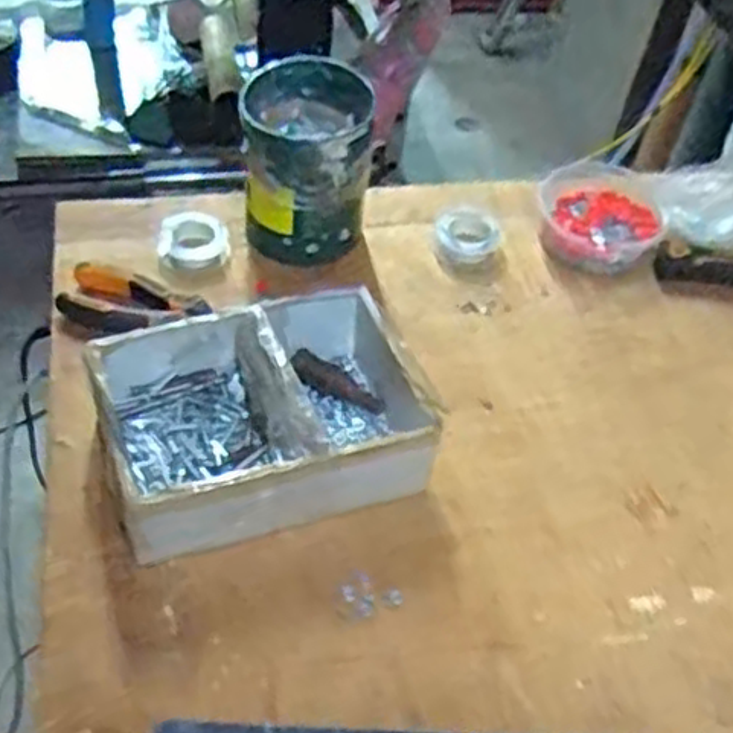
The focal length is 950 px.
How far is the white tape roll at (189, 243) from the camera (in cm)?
84.0
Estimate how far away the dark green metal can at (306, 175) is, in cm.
82.8
